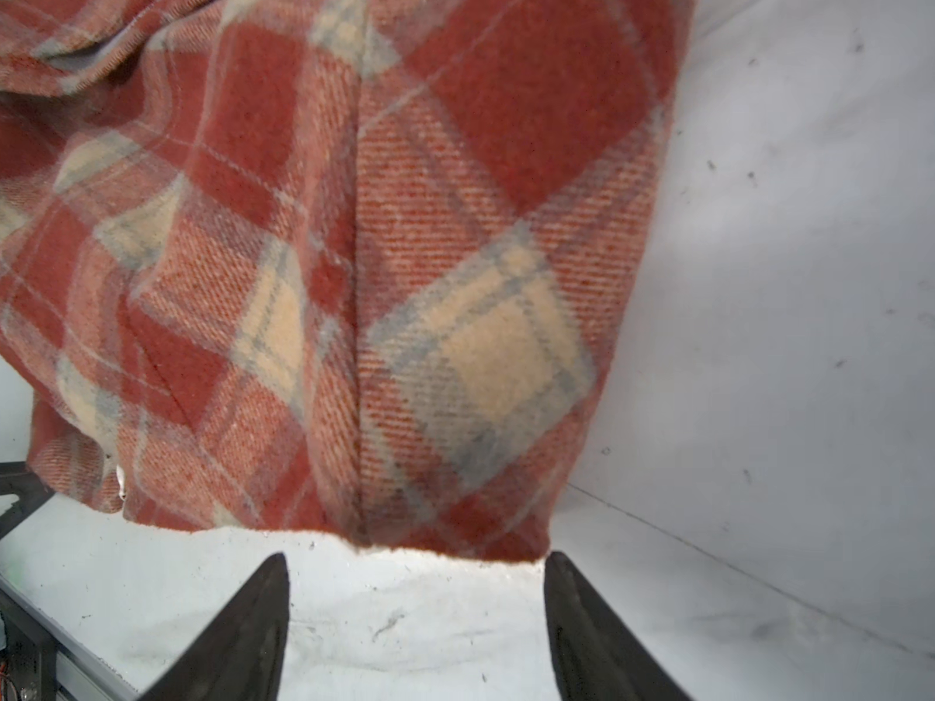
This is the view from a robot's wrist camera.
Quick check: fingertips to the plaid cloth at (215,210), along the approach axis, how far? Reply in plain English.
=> Something like 7.5 cm.
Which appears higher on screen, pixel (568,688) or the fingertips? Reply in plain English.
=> In the camera image, the fingertips appear higher than pixel (568,688).
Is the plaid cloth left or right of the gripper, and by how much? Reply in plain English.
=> From here, 6.9 cm left.
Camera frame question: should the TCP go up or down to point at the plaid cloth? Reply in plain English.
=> Move up in the image.
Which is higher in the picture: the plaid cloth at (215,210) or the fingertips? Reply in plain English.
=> The plaid cloth at (215,210) is higher in the picture.
